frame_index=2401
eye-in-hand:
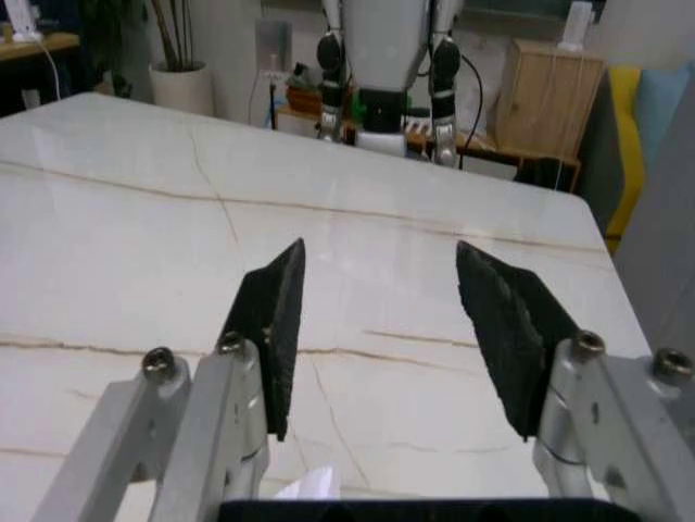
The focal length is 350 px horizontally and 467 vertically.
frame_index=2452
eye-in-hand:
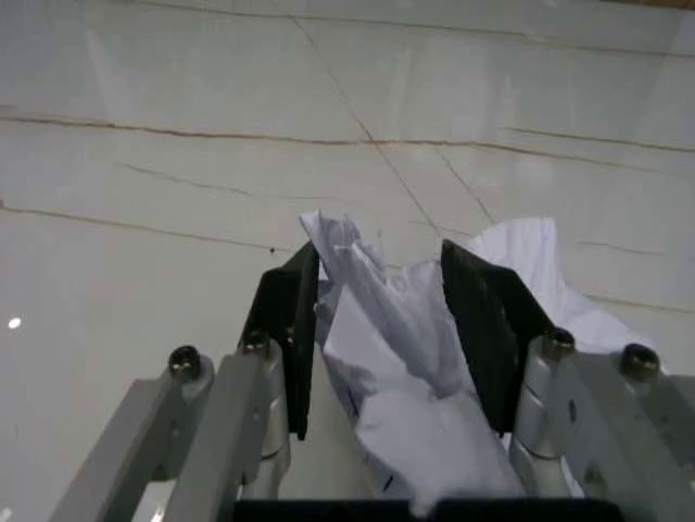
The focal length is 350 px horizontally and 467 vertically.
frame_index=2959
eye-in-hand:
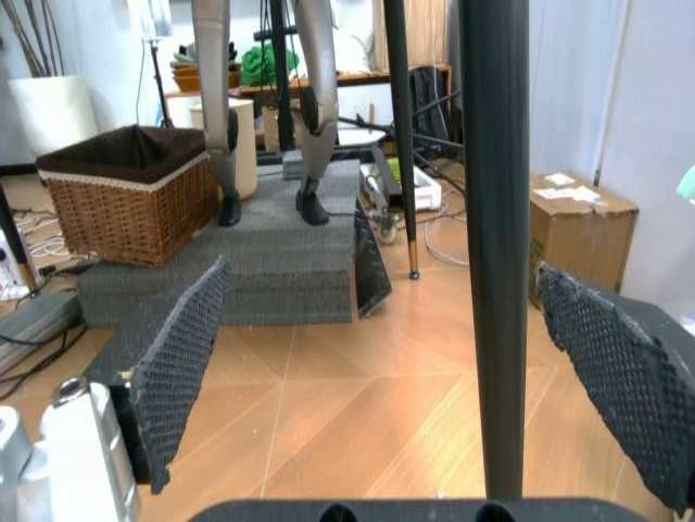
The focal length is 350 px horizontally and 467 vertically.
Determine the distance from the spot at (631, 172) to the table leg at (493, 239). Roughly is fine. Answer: 32 inches
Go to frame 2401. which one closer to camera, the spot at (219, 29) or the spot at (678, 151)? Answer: the spot at (678, 151)
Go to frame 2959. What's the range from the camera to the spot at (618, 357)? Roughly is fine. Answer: 4 inches
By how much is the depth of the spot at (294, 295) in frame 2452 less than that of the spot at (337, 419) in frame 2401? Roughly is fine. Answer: 9 inches
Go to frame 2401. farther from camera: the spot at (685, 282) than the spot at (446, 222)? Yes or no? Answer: yes
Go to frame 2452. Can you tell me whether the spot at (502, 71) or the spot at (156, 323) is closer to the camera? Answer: the spot at (156, 323)
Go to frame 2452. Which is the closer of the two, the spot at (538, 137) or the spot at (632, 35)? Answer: the spot at (538, 137)
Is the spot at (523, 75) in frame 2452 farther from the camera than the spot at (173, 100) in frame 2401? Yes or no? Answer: no
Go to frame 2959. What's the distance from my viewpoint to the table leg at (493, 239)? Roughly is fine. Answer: 11 inches
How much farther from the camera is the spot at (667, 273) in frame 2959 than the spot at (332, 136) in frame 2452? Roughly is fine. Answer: 19 inches
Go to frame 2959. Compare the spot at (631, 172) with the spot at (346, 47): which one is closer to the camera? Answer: the spot at (631, 172)
